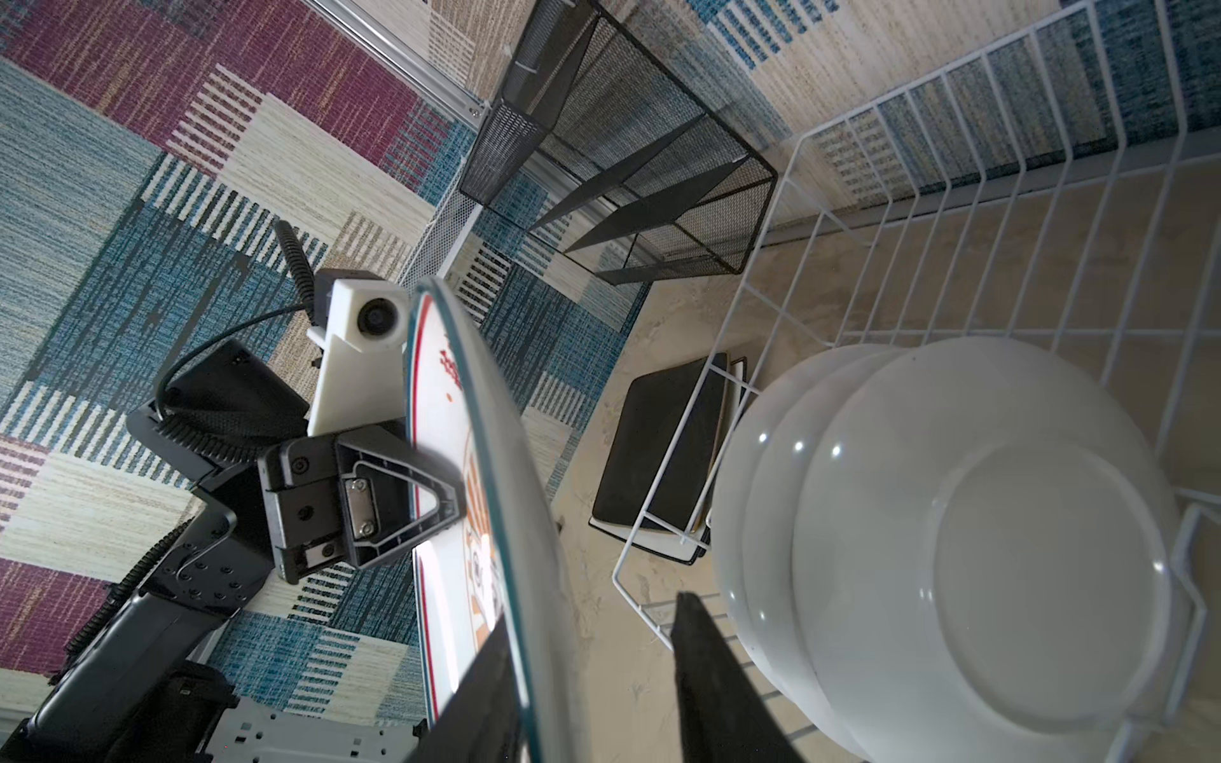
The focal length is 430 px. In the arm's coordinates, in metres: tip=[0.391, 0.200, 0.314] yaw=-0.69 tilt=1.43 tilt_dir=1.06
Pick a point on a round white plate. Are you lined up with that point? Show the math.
Round white plate: at (994, 610)
Spot straight below the gripper: (958, 749)
Error right in the image ≈ 0.039 m
Error up in the image ≈ 0.034 m
Image right, in the arm's axes = (cos(yaw), sin(yaw)) = (cos(-0.69), sin(-0.69)) = (0.771, -0.637)
Image up, in the arm's axes = (-sin(yaw), cos(yaw)) = (0.637, 0.771)
Move = error right · image right + error up · image up = 0.039 · (0.771, -0.637) + 0.034 · (0.637, 0.771) = (0.052, 0.001) m
Goal = tip + move = (0.391, 0.200) + (0.052, 0.001) = (0.443, 0.201) m
Length of the move = √(0.052² + 0.001²) = 0.052 m
Lined up (within 0.02 m)? 0.052 ≥ 0.02, so no
